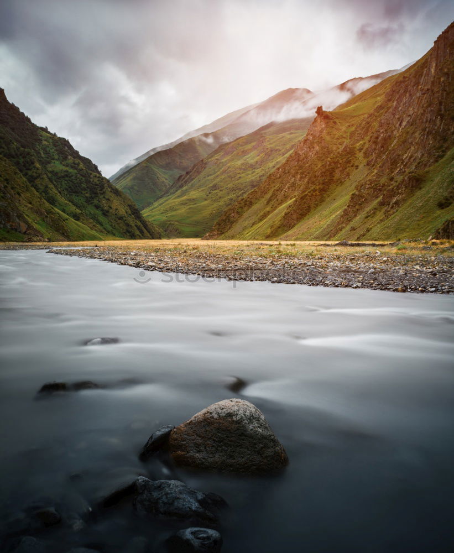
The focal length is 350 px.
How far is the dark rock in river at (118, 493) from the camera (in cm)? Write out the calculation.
Opposite edges: (100, 506), (136, 483)
True size ~ 41.7 cm
Apparent size = sqrt((136 - 100)**2 + (506 - 483)**2) = 43 px
Distance = focal length * true size / apparent size = 350 * 41.7 / 43 = 339.4 cm
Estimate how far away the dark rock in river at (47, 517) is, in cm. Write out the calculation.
Opposite edges: (33, 517), (61, 517)
True size ~ 25.3 cm
Apparent size = 61 - 33 = 28 px
Distance = focal length * true size / apparent size = 350 * 25.3 / 28 = 316.2 cm
